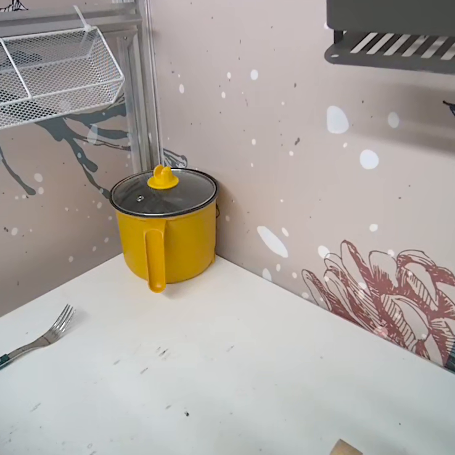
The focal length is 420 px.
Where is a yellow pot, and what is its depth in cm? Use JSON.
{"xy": [164, 202], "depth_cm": 61.1}
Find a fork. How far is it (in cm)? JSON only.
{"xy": [61, 322], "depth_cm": 58.9}
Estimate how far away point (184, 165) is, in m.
0.747
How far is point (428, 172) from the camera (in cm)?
47.1
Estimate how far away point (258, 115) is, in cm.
59.8
